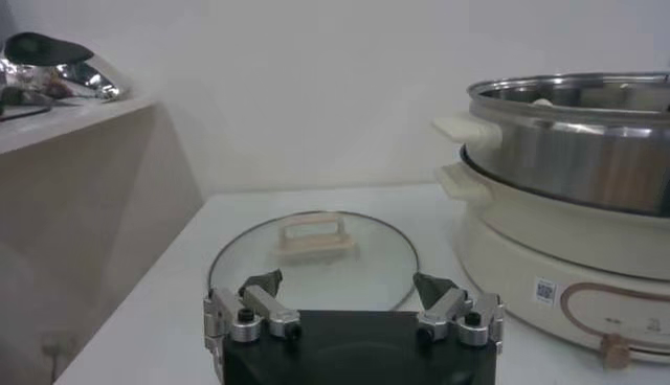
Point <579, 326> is 33 mm above the table.
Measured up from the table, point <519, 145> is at 183 mm.
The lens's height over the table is 275 mm.
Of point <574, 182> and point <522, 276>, point <574, 182> is higher.
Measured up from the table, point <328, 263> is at 0 mm.
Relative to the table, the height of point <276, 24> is 302 mm.
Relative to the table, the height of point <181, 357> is 0 mm.
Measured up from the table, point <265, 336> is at 176 mm.
